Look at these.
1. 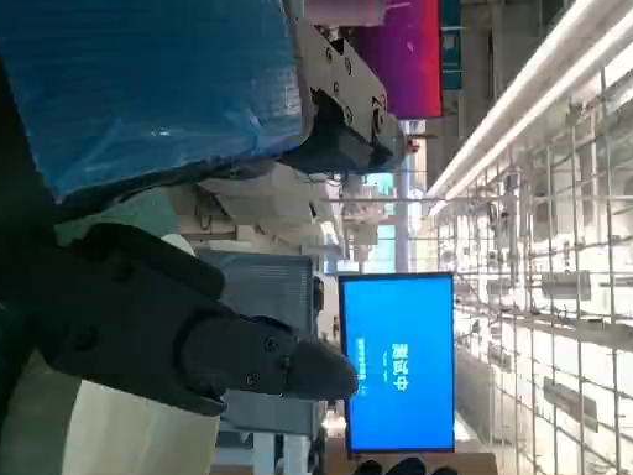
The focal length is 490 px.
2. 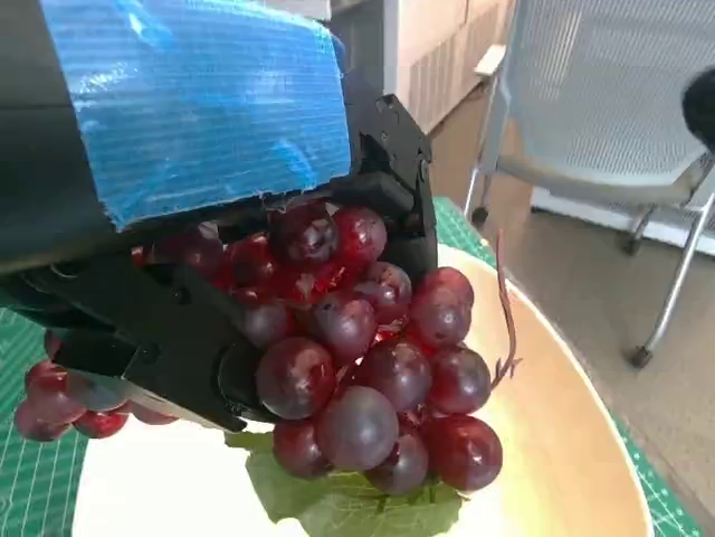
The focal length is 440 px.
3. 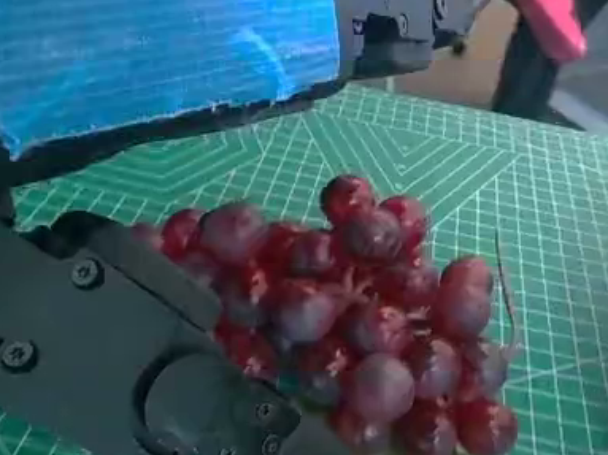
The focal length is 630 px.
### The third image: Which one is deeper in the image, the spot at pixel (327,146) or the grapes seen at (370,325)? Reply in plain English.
It would be the spot at pixel (327,146).

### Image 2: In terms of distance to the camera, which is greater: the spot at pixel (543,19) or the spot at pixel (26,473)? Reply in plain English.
The spot at pixel (543,19) lies farther out.

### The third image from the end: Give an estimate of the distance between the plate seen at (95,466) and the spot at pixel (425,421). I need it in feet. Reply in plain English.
I'd say 4.3 ft.

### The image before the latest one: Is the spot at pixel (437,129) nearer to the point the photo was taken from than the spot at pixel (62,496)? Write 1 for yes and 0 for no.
0

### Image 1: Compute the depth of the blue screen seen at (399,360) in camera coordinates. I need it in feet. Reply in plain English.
The depth is 4.8 ft.

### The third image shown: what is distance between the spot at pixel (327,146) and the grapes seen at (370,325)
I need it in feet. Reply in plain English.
I'd say 0.5 ft.

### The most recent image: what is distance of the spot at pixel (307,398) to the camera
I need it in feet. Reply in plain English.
The depth is 0.6 ft.

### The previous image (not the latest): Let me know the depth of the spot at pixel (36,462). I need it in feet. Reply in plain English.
The camera is 0.8 ft from the spot at pixel (36,462).

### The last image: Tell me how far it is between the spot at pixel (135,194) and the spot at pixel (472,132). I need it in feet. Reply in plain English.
Approximately 0.6 ft.

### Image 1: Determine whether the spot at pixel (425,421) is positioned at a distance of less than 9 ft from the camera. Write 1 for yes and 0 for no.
1

